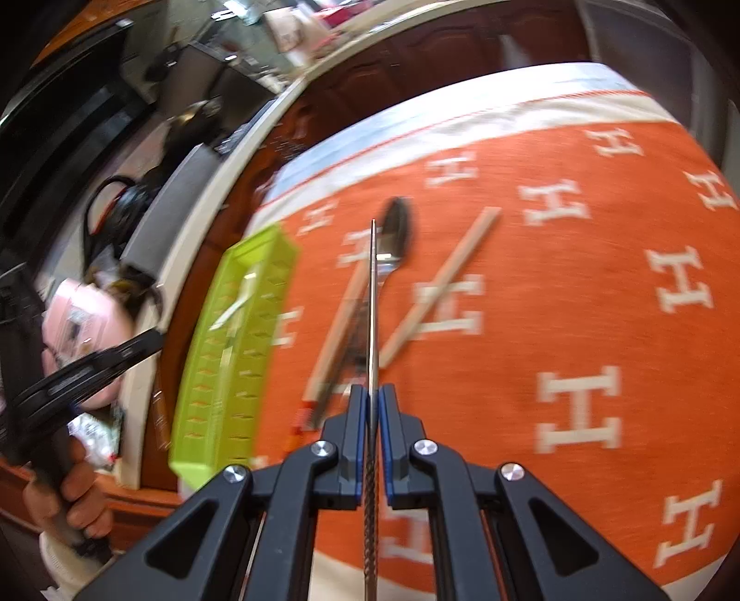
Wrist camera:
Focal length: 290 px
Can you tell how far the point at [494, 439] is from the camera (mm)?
136
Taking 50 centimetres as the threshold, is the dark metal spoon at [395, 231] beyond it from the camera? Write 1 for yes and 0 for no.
0
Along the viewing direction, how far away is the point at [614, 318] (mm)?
119
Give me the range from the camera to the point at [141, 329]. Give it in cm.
38.2
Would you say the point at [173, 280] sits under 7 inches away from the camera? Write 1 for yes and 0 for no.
0
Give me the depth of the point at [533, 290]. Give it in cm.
15.6
